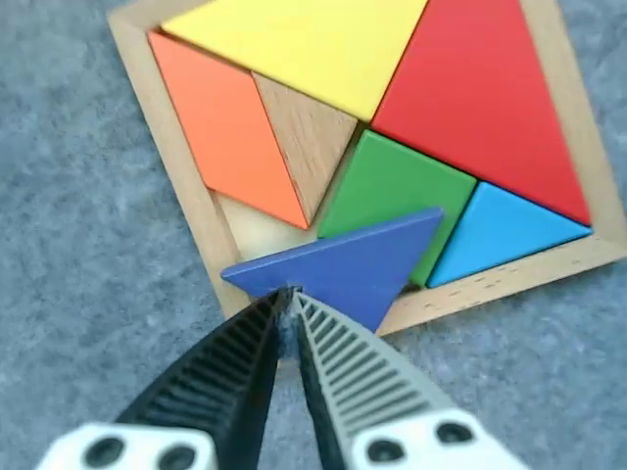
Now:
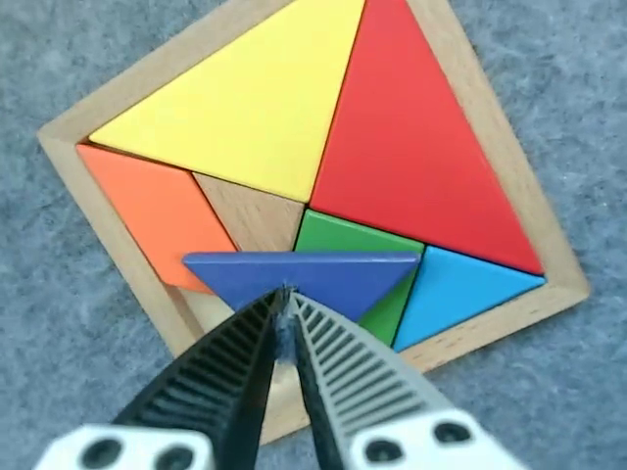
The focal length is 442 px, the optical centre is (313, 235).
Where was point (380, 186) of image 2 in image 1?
[445, 114]
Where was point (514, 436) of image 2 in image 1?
[532, 392]
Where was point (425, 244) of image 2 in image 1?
[478, 179]
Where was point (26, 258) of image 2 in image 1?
[69, 146]
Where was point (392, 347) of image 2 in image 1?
[427, 283]
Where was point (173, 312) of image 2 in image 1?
[214, 216]
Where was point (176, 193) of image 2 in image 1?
[239, 94]
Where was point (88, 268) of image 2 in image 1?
[131, 164]
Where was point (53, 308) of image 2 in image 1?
[86, 201]
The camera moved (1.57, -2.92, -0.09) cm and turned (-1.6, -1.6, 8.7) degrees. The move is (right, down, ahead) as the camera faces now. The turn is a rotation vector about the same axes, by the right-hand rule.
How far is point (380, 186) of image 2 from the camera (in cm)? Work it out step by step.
Match in image 1: (445, 114)
Lens distortion: small
Without the rotation = (445, 114) rotated by (1.6, 1.6, -8.7) degrees = (439, 80)
Shift in y = 80 − 186 = -106 px
Pixels from centre = 80 − 235 = -155 px
Depth = (focal length × move down − pixels from centre × move ahead) / shift = (442 × (-2.92) − (-155) × (-0.09)) / (-106) = (-1290.64 − 13.95) / (-106) = -1304.59 / (-106) = 12.3 cm
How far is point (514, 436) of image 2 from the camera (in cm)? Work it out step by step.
Match in image 1: (532, 392)
Lens distortion: small
Without the rotation = (532, 392) rotated by (1.6, 1.6, -8.7) degrees = (566, 345)
Shift in y = 345 − 436 = -91 px
Pixels from centre = 345 − 235 = 110 px
Depth = (focal length × move down − pixels from centre × move ahead) / shift = (442 × (-2.92) − 110 × (-0.09)) / (-91) = (-1290.64 − (-9.9)) / (-91) = -1280.74 / (-91) = 14.1 cm
